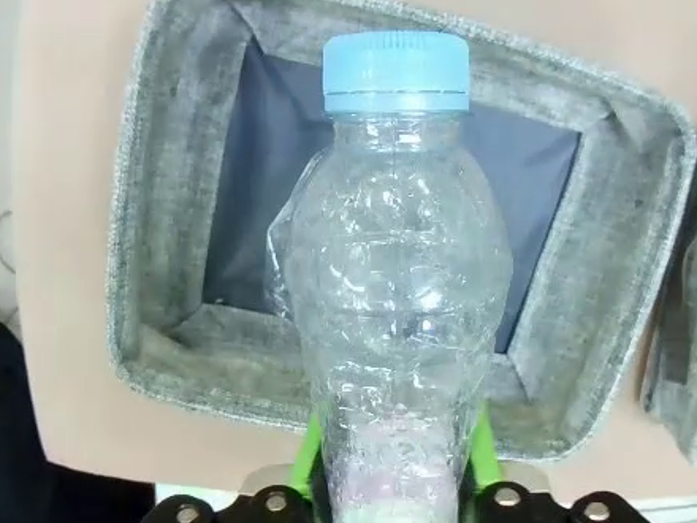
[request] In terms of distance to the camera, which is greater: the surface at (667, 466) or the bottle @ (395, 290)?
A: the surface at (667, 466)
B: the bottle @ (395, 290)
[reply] A
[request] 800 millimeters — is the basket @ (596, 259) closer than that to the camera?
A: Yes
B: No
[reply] A
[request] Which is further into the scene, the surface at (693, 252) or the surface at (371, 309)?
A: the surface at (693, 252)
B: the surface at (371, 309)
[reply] A
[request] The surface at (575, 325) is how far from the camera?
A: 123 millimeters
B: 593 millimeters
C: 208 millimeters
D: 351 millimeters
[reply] D
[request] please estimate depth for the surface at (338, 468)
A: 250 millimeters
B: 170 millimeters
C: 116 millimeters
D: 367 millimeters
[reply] C
